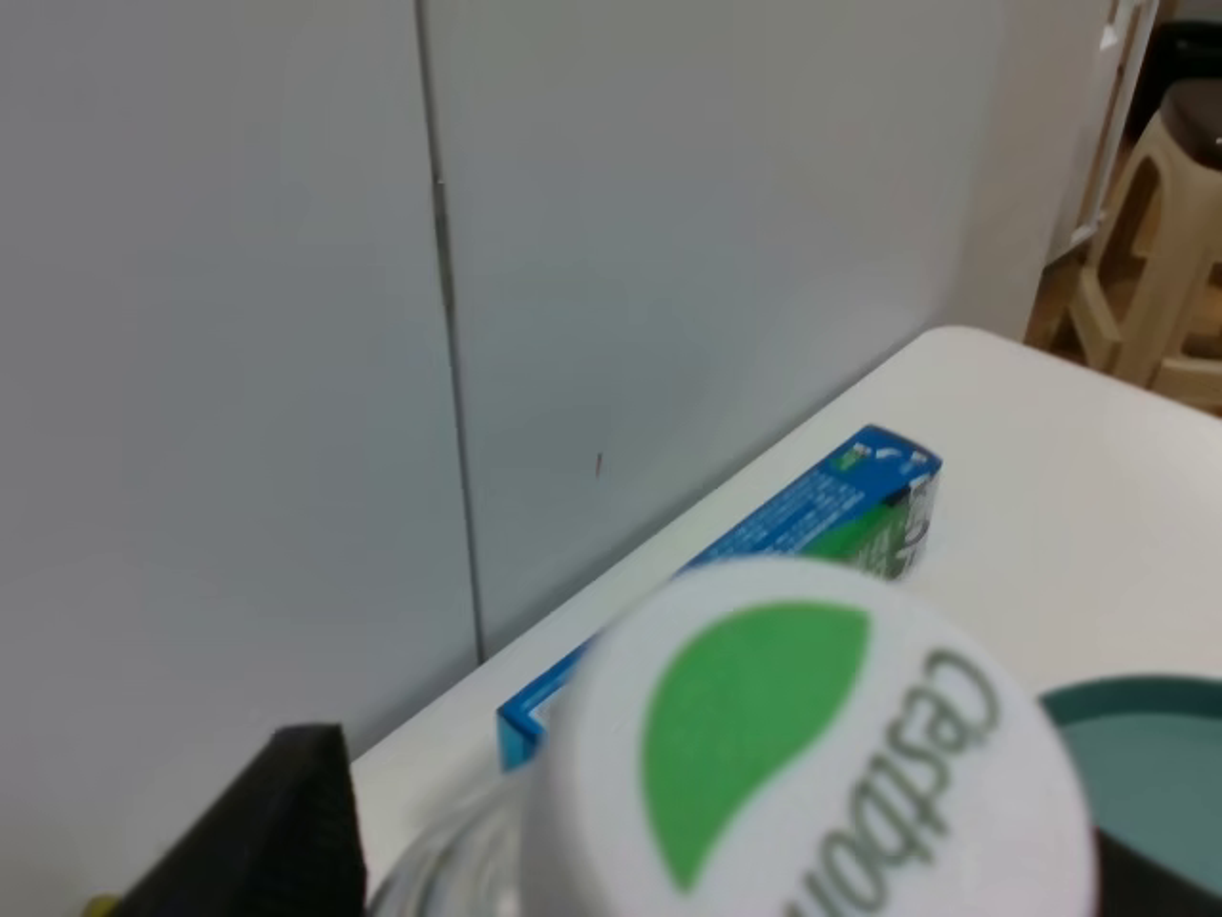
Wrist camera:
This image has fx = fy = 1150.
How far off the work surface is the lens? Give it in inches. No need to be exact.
14 in
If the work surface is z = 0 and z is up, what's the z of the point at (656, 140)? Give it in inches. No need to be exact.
8 in
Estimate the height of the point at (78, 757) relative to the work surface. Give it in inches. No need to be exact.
3 in
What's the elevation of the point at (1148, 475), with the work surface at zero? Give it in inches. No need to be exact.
0 in
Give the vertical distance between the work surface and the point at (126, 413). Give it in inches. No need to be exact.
7 in
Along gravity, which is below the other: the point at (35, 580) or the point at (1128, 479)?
The point at (1128, 479)
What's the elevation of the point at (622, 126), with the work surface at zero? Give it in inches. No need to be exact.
8 in
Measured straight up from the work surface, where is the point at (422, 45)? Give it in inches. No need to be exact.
10 in
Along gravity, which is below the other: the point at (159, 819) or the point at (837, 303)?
The point at (159, 819)
